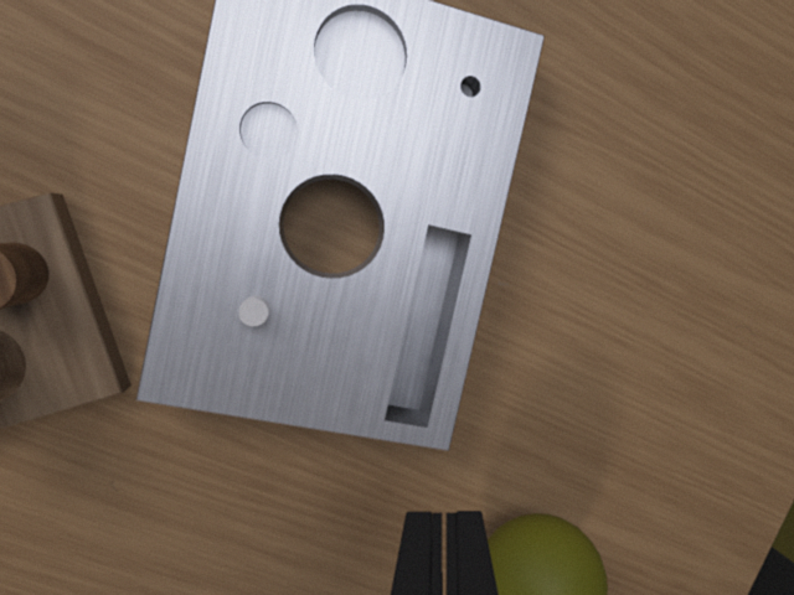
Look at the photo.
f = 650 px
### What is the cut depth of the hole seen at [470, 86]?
12 millimeters

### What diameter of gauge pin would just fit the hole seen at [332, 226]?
30 millimeters

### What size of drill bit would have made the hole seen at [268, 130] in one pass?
16 millimeters

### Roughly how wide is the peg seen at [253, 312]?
8 millimeters

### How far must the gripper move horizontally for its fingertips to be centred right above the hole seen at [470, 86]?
111 millimeters

